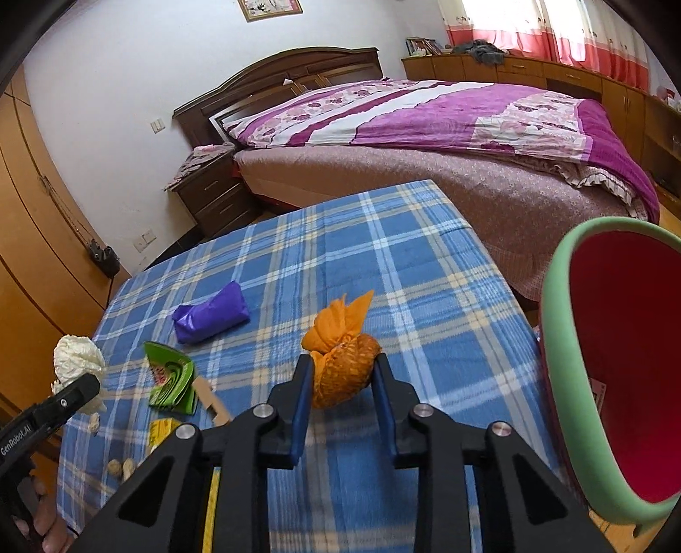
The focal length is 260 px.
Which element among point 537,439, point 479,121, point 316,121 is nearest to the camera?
point 537,439

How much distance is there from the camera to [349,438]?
0.125m

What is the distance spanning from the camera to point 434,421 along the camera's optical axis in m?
0.068

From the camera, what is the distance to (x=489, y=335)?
0.472ft

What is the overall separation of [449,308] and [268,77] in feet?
7.438

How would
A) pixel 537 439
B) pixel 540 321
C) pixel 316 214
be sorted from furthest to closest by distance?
pixel 316 214 → pixel 540 321 → pixel 537 439

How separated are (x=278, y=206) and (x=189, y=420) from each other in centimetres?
143.6

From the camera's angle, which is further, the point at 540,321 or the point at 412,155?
the point at 412,155

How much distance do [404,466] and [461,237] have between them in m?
0.199

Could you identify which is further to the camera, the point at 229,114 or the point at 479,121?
the point at 229,114

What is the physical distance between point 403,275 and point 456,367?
8.6 centimetres

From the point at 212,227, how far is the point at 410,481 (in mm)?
1737

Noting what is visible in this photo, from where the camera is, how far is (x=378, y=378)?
0.326 ft

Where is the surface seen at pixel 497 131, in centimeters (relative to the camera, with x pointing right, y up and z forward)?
(36.8, 35.3, 47.3)

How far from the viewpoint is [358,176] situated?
2.525ft

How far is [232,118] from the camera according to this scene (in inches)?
60.75

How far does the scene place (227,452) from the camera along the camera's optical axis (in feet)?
0.176

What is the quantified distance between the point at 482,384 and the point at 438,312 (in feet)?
0.194

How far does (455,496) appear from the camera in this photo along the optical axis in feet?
0.128

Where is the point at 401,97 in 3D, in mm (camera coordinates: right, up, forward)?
(351, 1052, 1242)

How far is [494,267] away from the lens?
0.180 metres

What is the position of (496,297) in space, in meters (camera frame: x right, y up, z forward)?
(0.109, -0.013, 0.161)

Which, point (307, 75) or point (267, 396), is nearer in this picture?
point (267, 396)
